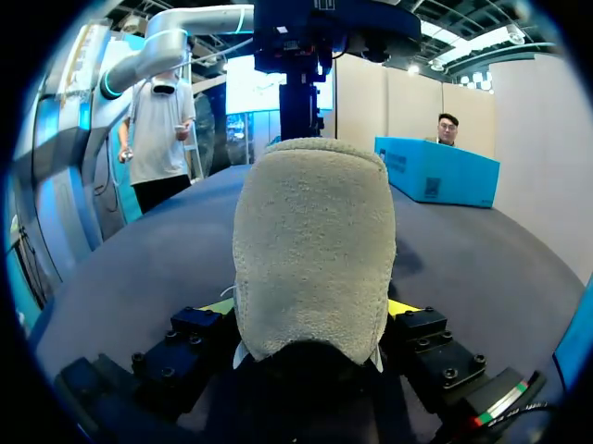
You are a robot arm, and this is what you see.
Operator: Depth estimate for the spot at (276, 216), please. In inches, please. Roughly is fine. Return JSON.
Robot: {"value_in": 3}
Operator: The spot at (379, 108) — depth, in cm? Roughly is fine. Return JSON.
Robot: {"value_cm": 177}
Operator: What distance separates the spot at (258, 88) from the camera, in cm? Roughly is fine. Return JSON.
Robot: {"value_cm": 147}
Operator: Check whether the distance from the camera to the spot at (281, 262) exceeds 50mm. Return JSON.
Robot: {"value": true}
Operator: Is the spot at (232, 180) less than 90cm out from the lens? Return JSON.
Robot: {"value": true}
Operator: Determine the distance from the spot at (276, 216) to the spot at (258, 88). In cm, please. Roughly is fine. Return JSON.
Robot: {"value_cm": 198}
